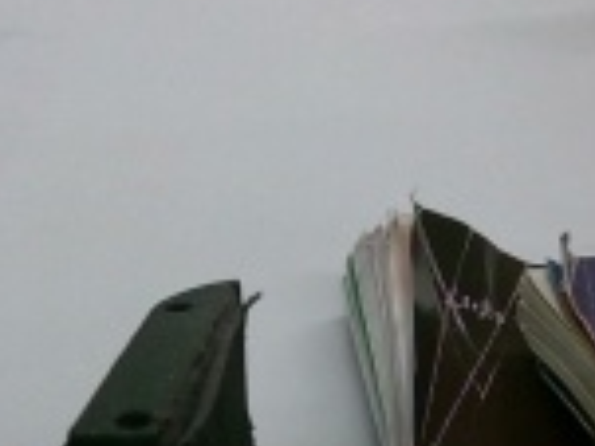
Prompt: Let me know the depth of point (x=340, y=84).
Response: 28.7 cm.

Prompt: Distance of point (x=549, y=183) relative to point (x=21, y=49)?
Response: 18.8 cm.

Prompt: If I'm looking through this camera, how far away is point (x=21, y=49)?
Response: 31.0 cm.

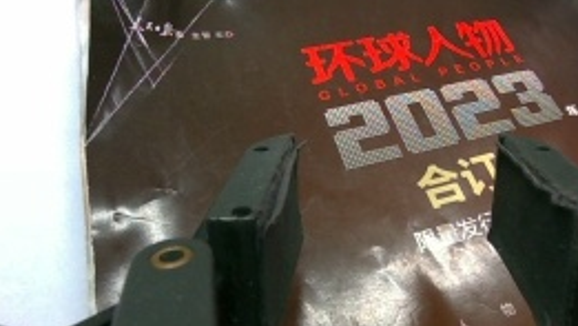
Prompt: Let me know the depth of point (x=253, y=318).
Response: 7.4 cm.

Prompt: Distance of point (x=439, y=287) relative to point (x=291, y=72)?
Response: 8.1 cm.

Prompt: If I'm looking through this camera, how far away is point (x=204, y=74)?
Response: 15.4 cm.

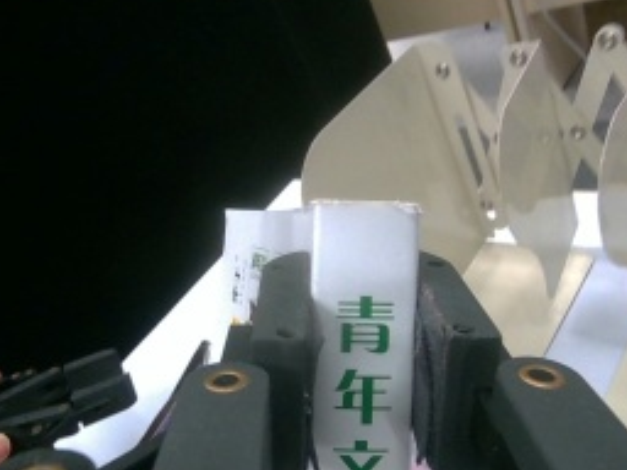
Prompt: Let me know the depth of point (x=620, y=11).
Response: 163.1 cm.

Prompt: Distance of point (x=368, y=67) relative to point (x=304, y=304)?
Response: 151.3 cm.

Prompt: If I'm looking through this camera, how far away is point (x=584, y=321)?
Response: 33.1 cm.

